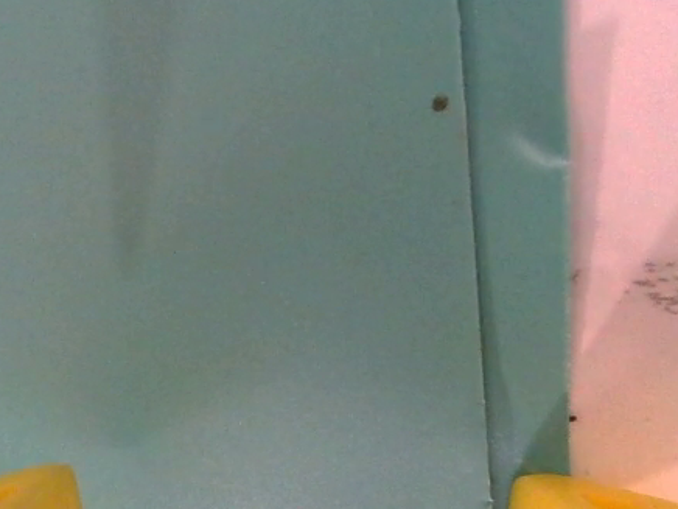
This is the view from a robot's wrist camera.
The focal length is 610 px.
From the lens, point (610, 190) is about seven centimetres away.
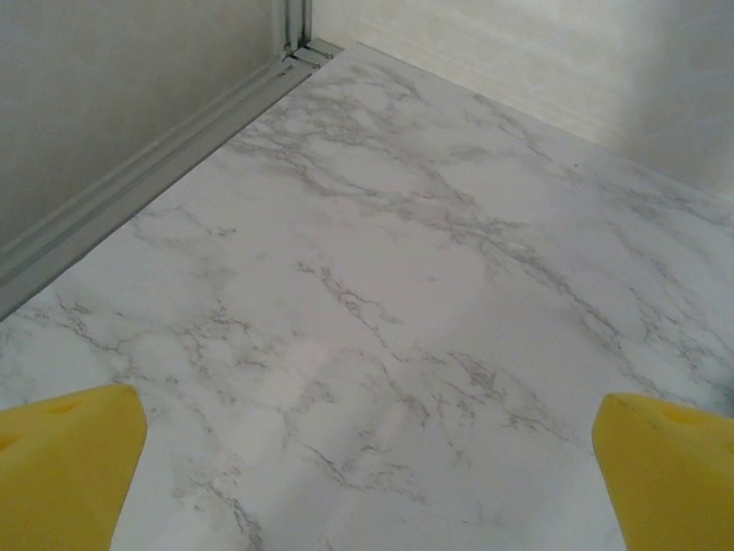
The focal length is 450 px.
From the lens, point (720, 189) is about forty-seven centimetres away.
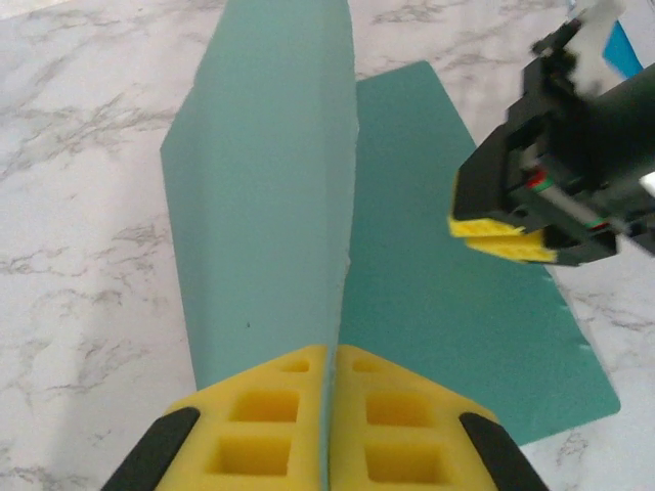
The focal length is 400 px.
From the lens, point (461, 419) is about six centimetres away.
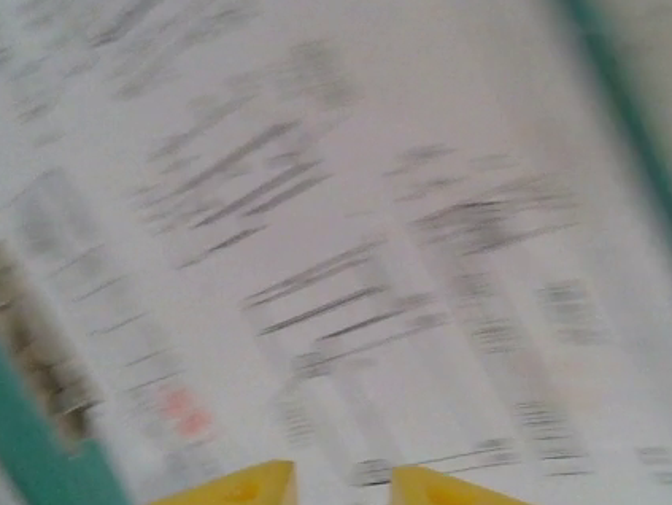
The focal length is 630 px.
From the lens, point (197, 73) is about sixteen centimetres away.
